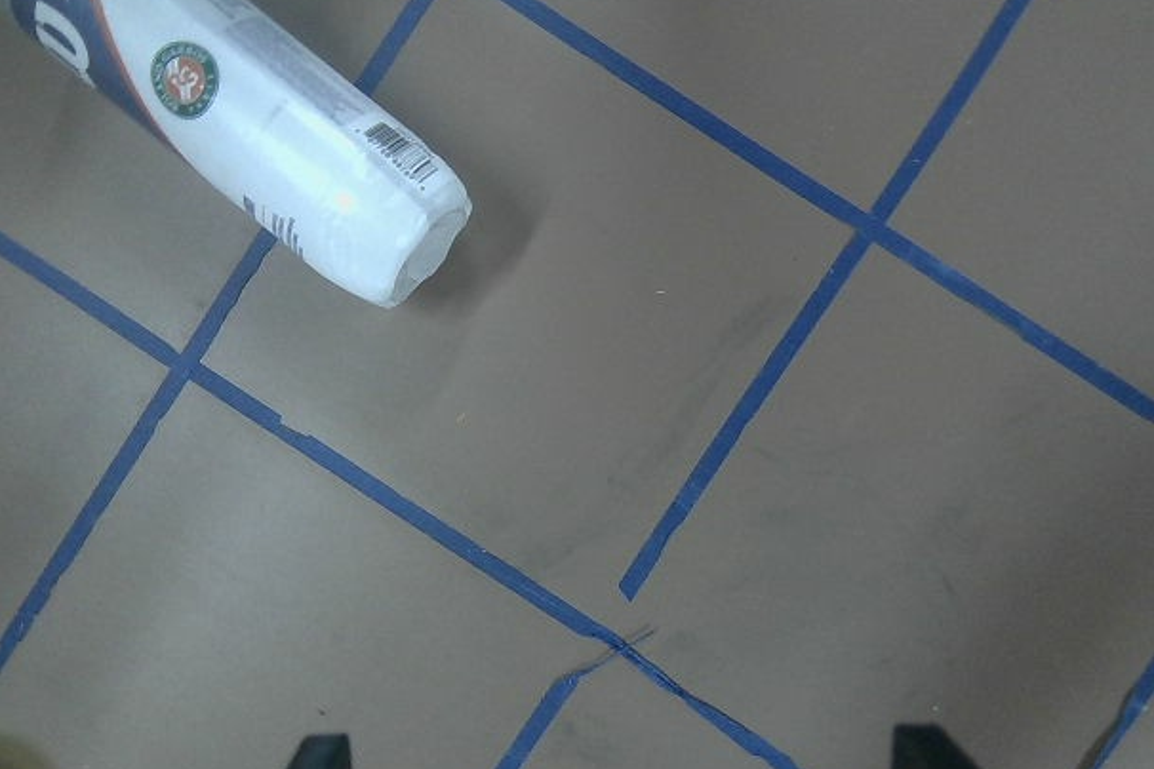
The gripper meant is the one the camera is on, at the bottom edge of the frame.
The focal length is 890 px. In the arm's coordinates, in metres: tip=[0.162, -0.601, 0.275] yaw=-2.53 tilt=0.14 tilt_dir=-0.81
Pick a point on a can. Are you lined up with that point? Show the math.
Can: at (282, 134)
Where the gripper would land: (589, 560)
Gap right in the picture ≈ -0.124 m
Gap up in the picture ≈ 0.186 m
Picture right, in the arm's axes = (cos(yaw), sin(yaw)) = (cos(-2.53), sin(-2.53)) = (-0.819, -0.574)
Picture up, in the arm's axes = (-sin(yaw), cos(yaw)) = (0.574, -0.819)
Move = gap right × picture right + gap up × picture up = -0.124 × (-0.819, -0.574) + 0.186 × (0.574, -0.819) = (0.208, -0.081) m
Goal = tip + move = (0.162, -0.601) + (0.208, -0.081) = (0.370, -0.682) m
Length of the move = √(0.208² + (-0.081)²) = 0.223 m
Lined up (within 0.02 m)? 0.223 ≥ 0.02, so no
